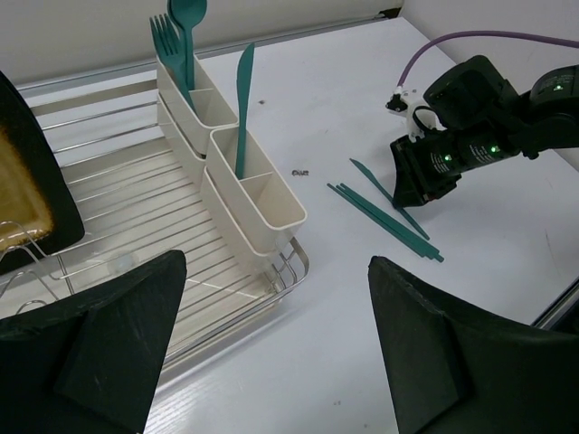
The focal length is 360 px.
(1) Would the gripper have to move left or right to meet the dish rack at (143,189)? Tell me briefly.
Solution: Hmm, left.
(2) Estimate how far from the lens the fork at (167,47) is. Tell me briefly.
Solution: About 13.6 inches.
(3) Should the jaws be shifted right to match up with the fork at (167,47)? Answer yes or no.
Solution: No.
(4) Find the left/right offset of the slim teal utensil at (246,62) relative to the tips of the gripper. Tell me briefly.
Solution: Roughly 1.4 inches left for the slim teal utensil at (246,62).
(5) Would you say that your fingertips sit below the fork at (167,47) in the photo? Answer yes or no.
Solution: Yes.
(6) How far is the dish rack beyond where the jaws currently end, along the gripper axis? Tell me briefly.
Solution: 10.0 inches ahead.
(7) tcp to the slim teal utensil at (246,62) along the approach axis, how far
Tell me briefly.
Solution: The slim teal utensil at (246,62): 9.6 inches.
